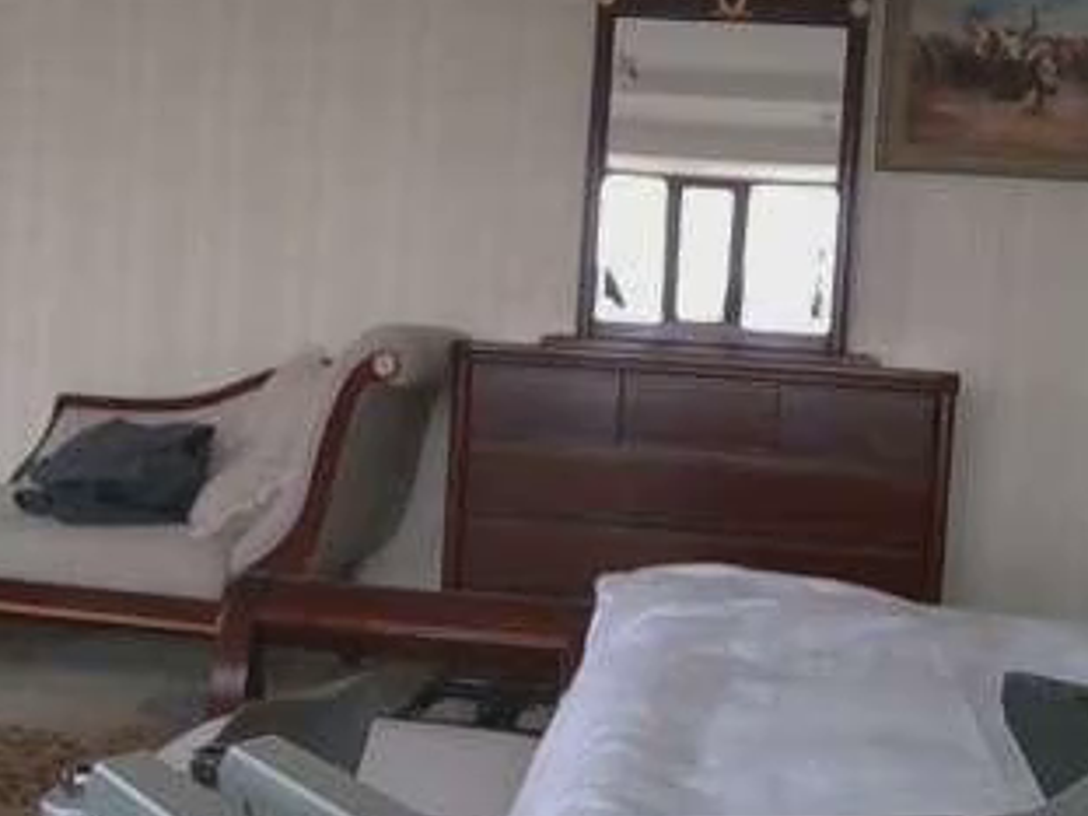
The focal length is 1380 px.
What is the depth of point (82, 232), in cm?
382.0
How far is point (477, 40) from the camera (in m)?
3.695
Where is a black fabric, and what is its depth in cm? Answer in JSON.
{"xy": [127, 471], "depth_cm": 324.6}
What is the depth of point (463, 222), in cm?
371.4
